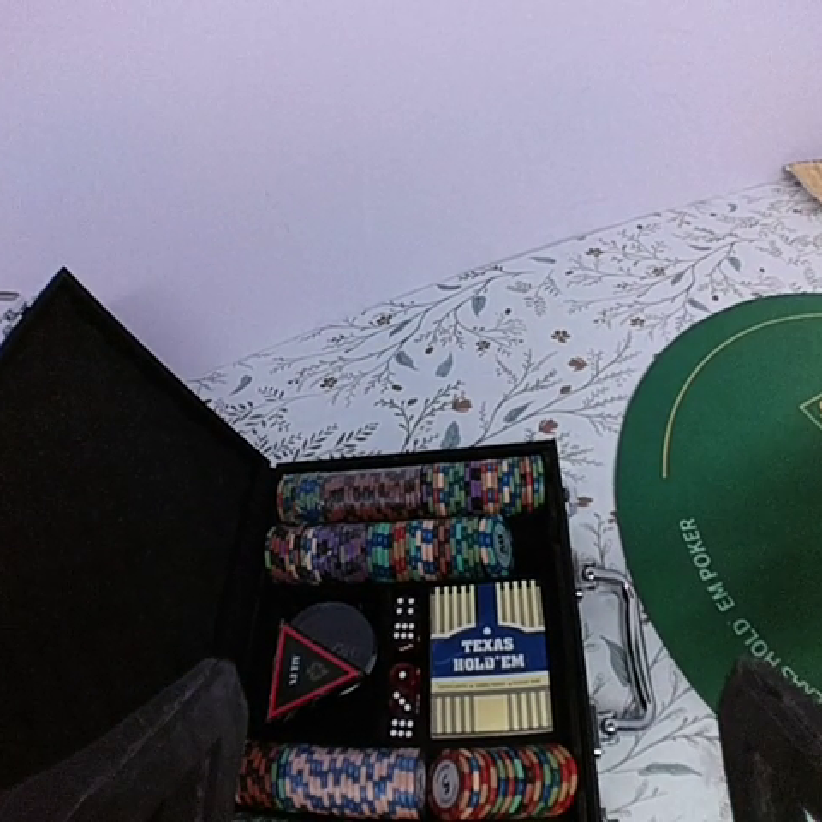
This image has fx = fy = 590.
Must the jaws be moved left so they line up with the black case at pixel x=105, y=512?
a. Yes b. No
a
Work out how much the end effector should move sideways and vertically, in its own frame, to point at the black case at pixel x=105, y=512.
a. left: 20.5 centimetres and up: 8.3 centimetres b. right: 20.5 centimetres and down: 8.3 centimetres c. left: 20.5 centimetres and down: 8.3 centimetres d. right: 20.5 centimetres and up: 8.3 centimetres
c
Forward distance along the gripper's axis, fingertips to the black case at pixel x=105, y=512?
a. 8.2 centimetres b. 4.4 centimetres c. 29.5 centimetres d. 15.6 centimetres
d
